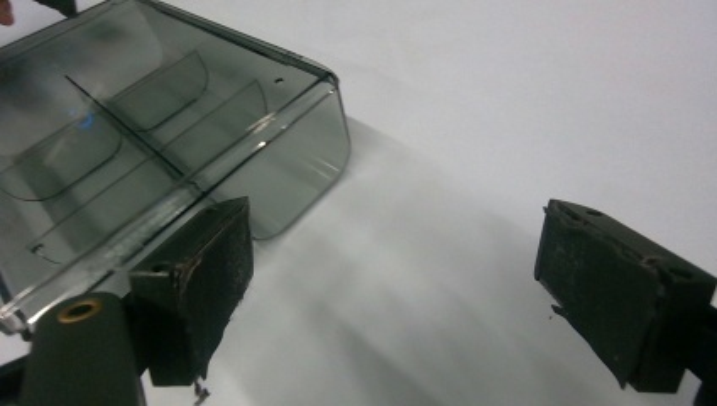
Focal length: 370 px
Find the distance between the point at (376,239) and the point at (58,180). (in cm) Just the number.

17.9

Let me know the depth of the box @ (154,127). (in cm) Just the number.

21.5

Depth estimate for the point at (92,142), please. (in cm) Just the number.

21.3

